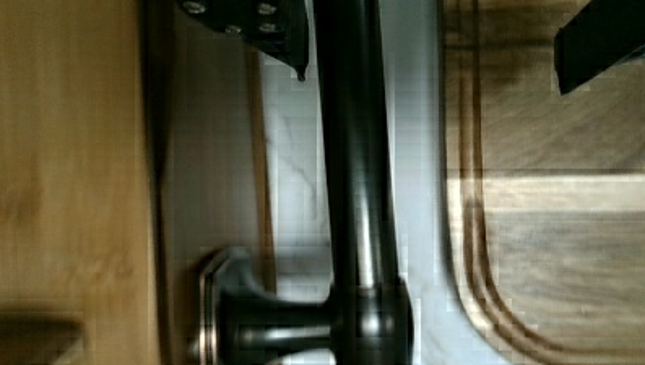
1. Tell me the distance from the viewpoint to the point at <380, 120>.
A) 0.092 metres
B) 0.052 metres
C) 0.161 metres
C
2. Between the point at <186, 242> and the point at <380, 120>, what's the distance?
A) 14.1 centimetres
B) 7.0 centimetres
B
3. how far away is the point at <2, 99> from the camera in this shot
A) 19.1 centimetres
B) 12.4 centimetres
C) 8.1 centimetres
B
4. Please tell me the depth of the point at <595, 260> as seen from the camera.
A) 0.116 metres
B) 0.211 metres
B
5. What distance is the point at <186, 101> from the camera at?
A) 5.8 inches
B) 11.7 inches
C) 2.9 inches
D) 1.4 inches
A
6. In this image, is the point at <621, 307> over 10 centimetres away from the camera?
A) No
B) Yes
B
